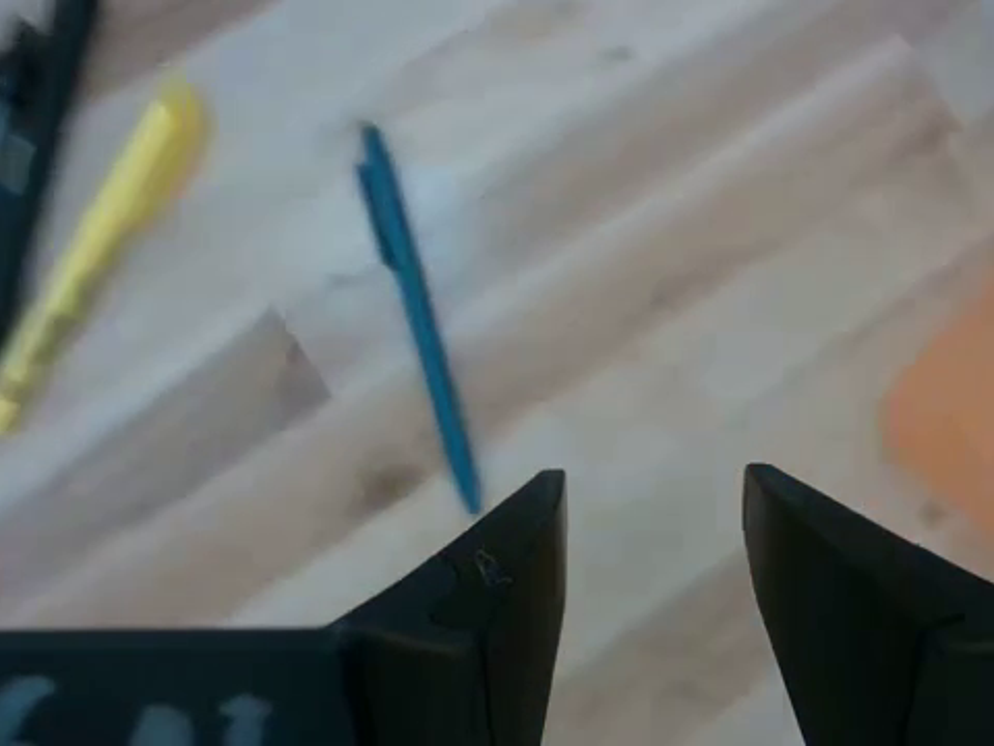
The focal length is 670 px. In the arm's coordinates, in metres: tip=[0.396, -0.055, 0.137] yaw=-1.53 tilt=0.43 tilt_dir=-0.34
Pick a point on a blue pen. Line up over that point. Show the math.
Blue pen: pixel (415, 311)
Where the gripper would land: (557, 449)
Gap right in the picture ~ -0.051 m
Gap up in the picture ~ 0.050 m
Picture right, in the arm's axes = (cos(yaw), sin(yaw)) = (cos(-1.53), sin(-1.53)) = (0.041, -0.999)
Picture up, in the arm's axes = (-sin(yaw), cos(yaw)) = (0.999, 0.041)
Move = gap right * picture right + gap up * picture up = -0.051 * (0.041, -0.999) + 0.050 * (0.999, 0.041) = (0.048, 0.053) m
New position = tip + move = (0.396, -0.055) + (0.048, 0.053) = (0.444, -0.002) m
Distance to move = sqrt(0.048**2 + 0.053**2) = 0.072 m
Already lined up (within 0.02 m)? 0.072 >= 0.02, so no
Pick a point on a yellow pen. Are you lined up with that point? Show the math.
Yellow pen: pixel (90, 247)
Where the gripper would land: (557, 449)
Gap right in the picture ~ -0.159 m
Gap up in the picture ~ 0.071 m
Picture right, in the arm's axes = (cos(yaw), sin(yaw)) = (cos(-1.53), sin(-1.53)) = (0.041, -0.999)
Picture up, in the arm's axes = (-sin(yaw), cos(yaw)) = (0.999, 0.041)
Move = gap right * picture right + gap up * picture up = -0.159 * (0.041, -0.999) + 0.071 * (0.999, 0.041) = (0.064, 0.162) m
New position = tip + move = (0.396, -0.055) + (0.064, 0.162) = (0.460, 0.107) m
Distance to move = sqrt(0.064**2 + 0.162**2) = 0.174 m
Lined up (within 0.02 m)? 0.174 >= 0.02, so no
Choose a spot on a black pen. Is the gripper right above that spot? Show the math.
Black pen: pixel (7, 187)
Where the gripper would land: (557, 449)
Gap right in the picture ~ -0.185 m
Gap up in the picture ~ 0.091 m
Picture right, in the arm's axes = (cos(yaw), sin(yaw)) = (cos(-1.53), sin(-1.53)) = (0.041, -0.999)
Picture up, in the arm's axes = (-sin(yaw), cos(yaw)) = (0.999, 0.041)
Move = gap right * picture right + gap up * picture up = -0.185 * (0.041, -0.999) + 0.091 * (0.999, 0.041) = (0.083, 0.189) m
New position = tip + move = (0.396, -0.055) + (0.083, 0.189) = (0.479, 0.134) m
Distance to move = sqrt(0.083**2 + 0.189**2) = 0.206 m
Lined up (within 0.02 m)? 0.206 >= 0.02, so no
